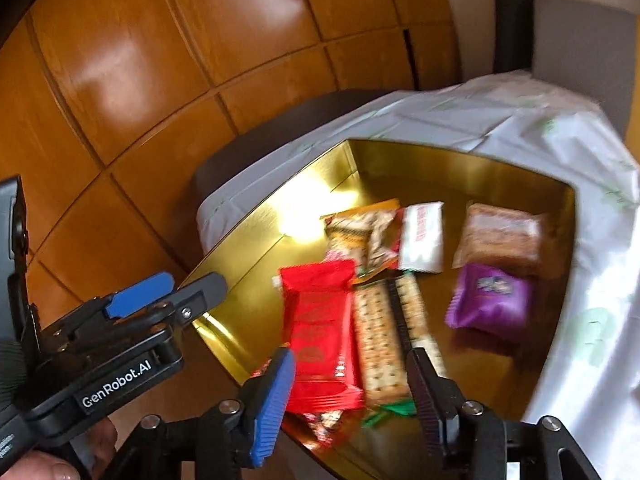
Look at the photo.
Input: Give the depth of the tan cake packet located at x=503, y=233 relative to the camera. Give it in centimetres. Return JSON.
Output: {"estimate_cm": 18.9}
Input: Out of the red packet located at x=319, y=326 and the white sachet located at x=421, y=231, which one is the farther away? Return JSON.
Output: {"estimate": "white sachet"}
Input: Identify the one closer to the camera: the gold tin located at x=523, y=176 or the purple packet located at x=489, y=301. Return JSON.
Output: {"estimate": "purple packet"}
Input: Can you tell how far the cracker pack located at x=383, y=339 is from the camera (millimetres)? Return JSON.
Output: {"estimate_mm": 175}
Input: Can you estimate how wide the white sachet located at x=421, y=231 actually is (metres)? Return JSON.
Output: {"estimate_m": 0.036}
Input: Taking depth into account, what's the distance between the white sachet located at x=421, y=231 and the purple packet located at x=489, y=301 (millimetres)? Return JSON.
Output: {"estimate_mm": 97}
